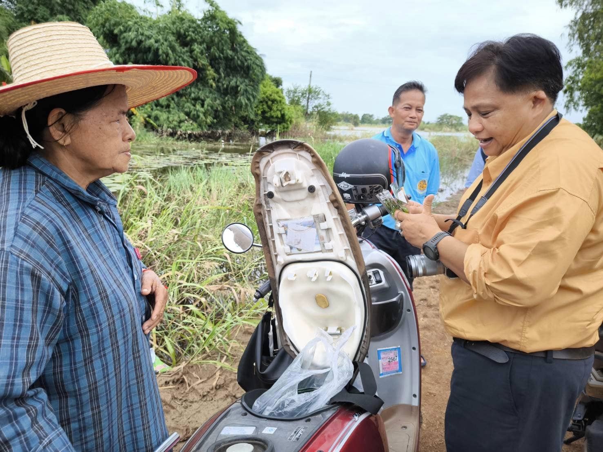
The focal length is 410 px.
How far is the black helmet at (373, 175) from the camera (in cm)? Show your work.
Edge pixels: (332, 171), (404, 171)
True span: about 30.5 cm
Span in the image = 404 - 332 = 72 px
Depth = focal length * true span / span in the image = 410 * 30.5 / 72 = 173.7 cm
